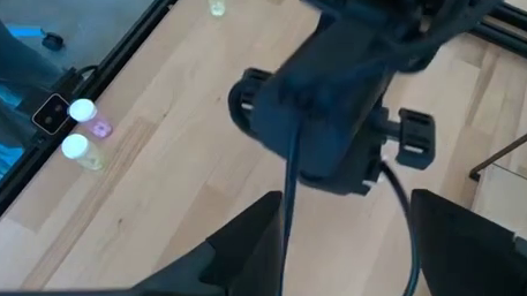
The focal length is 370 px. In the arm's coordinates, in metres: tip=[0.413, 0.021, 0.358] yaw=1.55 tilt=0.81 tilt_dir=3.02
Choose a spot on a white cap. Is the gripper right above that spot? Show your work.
White cap: pixel (82, 109)
Going straight down, the gripper lands at: (292, 292)
Offset right in the image: about -0.254 m
Offset up in the image: about 0.191 m
Image right, in the arm's axes = (cos(yaw), sin(yaw)) = (cos(1.55), sin(1.55)) = (0.021, 1.000)
Image up, in the arm's axes = (-sin(yaw), cos(yaw)) = (-1.000, 0.021)
Move = offset right * image right + offset up * image up = -0.254 * (0.021, 1.000) + 0.191 * (-1.000, 0.021) = (-0.196, -0.250) m
Target = tip + move = (0.413, 0.021) + (-0.196, -0.250) = (0.217, -0.229) m
Distance to move = sqrt((-0.196)^2 + (-0.250)^2) = 0.318 m
Lined up (within 0.02 m)? 0.318 >= 0.02, so no
